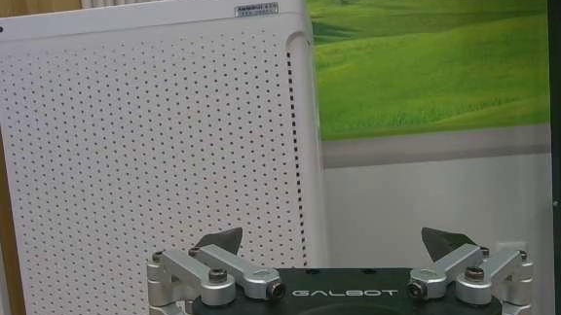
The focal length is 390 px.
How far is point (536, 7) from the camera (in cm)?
105.1
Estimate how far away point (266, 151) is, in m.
0.627
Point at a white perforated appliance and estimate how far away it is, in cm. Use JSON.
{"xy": [161, 122], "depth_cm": 63.6}
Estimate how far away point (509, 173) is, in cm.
110.2
